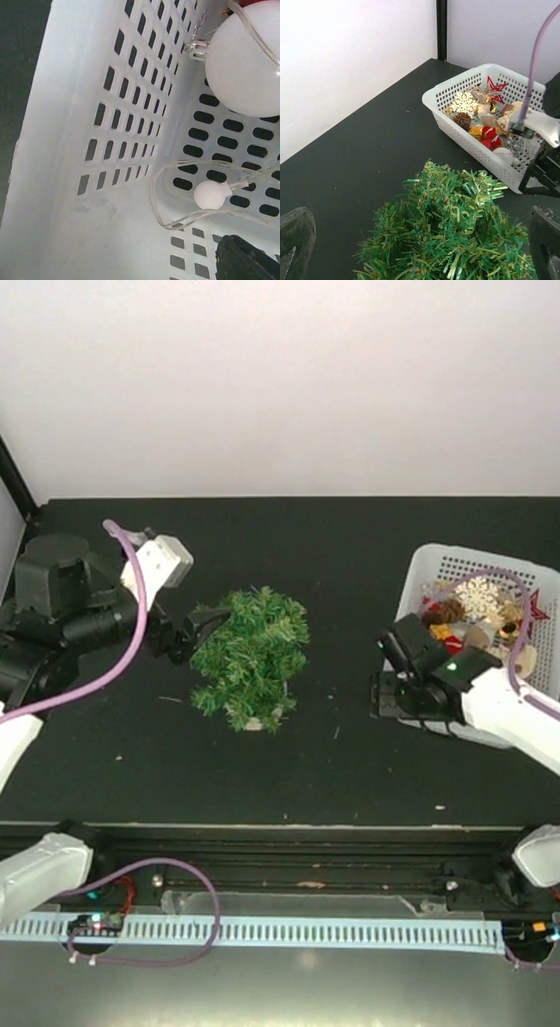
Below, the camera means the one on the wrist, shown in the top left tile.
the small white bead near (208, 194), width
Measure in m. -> 0.019 m
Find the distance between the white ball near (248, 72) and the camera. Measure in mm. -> 114 mm
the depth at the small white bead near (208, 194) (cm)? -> 16.2 cm
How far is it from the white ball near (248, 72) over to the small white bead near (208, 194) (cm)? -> 7.1 cm
